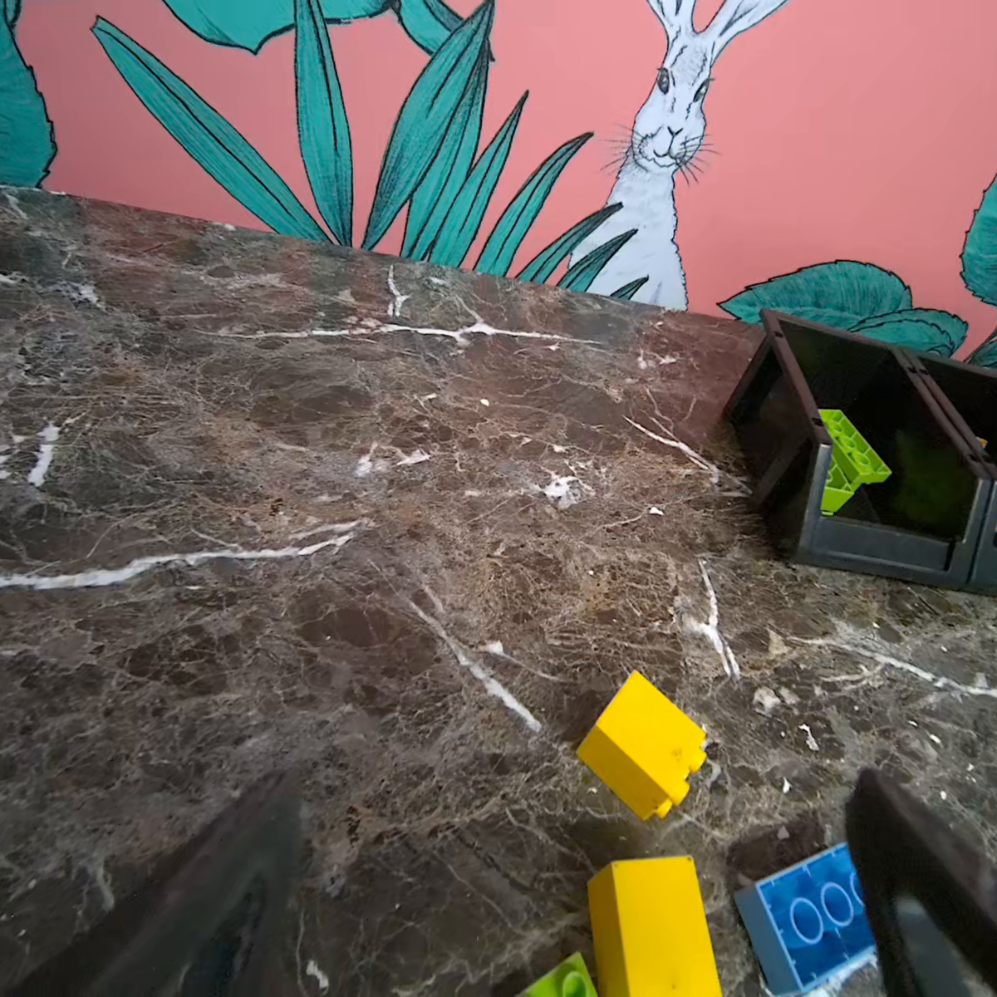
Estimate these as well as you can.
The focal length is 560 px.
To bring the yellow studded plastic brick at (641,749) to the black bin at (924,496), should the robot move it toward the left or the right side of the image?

right

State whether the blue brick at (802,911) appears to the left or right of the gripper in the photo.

right

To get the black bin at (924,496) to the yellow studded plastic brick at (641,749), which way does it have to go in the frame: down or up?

down

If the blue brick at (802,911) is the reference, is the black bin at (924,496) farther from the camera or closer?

farther

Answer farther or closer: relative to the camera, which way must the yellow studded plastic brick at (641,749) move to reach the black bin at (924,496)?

farther

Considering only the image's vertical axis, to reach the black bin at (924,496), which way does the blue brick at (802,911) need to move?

up

